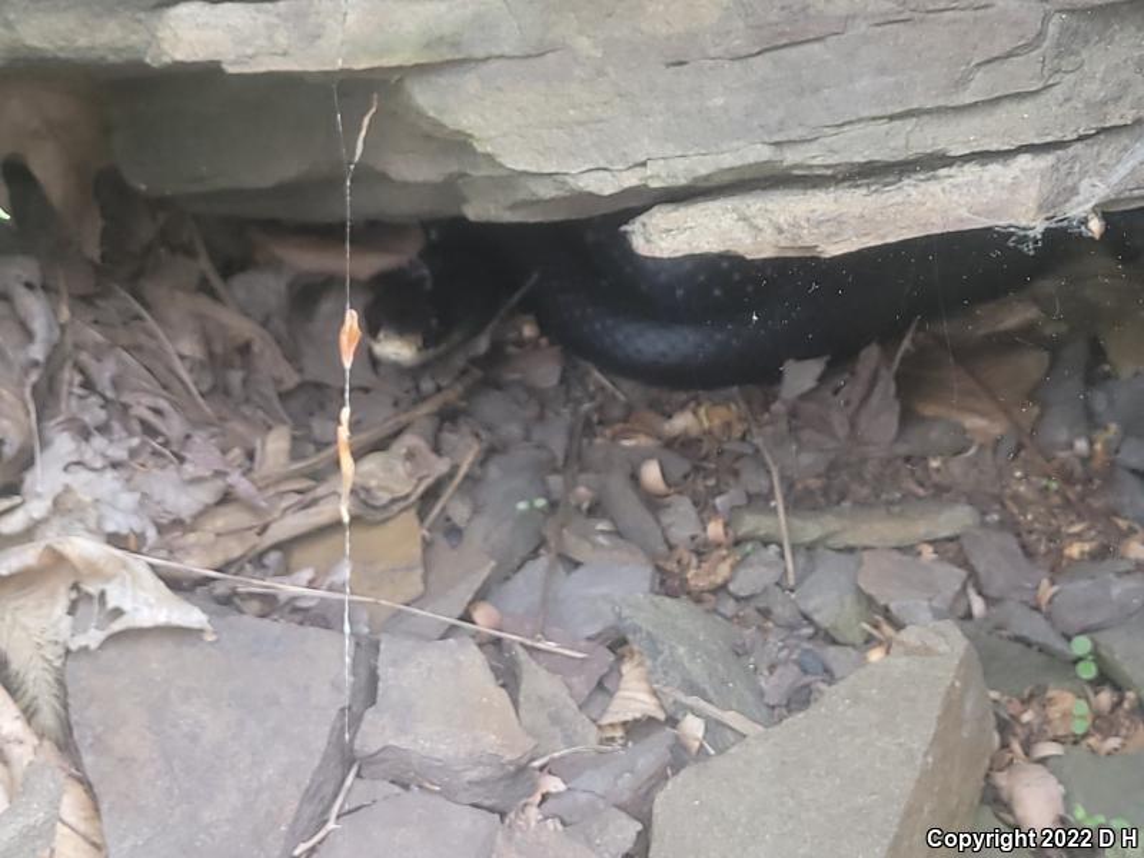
(1) Give me the longest visible dimension of the flat rock slab located at (860, 524). Answer in cm. Digits only.
Solution: 11.8
(2) The large gray rock located at (445, 725) less wide than 3.8 centimeters? Write 1 for yes and 0 for no.
Solution: 0
(3) Estimate the physical length of the twig located at (359, 599) from the picture. Answer in cm. Digits only.
Solution: 21.0
(4) Compute the norm of the vector from the curled dead leaf located at (632, 692) to the twig located at (359, 599). Answer in cm. Digits only.
Solution: 12.8
(5) What distance separates the twig located at (359, 599) from the camera, in cm? Digits only.
Solution: 75.3
(6) I'm curious how wide the dry brown leaf located at (974, 386) is. Answer in cm. Digits only.
Solution: 4.6
